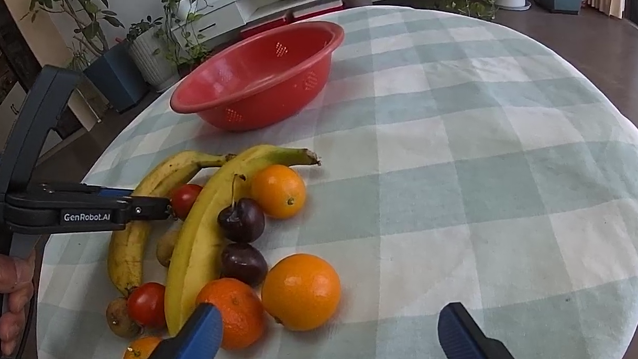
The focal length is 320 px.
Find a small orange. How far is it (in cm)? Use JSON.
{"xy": [279, 189], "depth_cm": 20.2}
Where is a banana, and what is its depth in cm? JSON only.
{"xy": [195, 262], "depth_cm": 18.1}
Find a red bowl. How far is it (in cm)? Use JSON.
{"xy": [296, 54], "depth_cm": 35.8}
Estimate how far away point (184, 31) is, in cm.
172.8
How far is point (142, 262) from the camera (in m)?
0.218
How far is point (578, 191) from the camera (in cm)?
16.0
